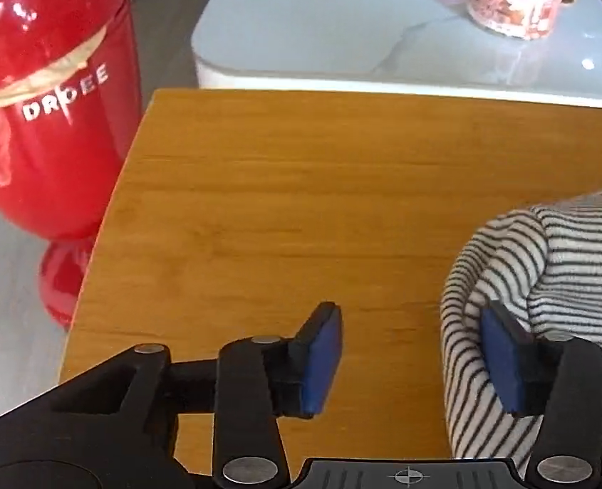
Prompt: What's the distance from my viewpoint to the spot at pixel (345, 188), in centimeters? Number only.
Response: 26.8

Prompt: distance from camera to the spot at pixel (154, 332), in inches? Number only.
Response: 8.6

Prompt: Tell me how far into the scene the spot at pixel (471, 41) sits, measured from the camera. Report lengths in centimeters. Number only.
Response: 58.3

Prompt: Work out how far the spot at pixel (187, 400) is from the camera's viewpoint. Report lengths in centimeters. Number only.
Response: 10.1

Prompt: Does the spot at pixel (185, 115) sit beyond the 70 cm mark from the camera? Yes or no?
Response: no

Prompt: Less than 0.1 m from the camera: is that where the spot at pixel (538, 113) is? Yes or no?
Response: no

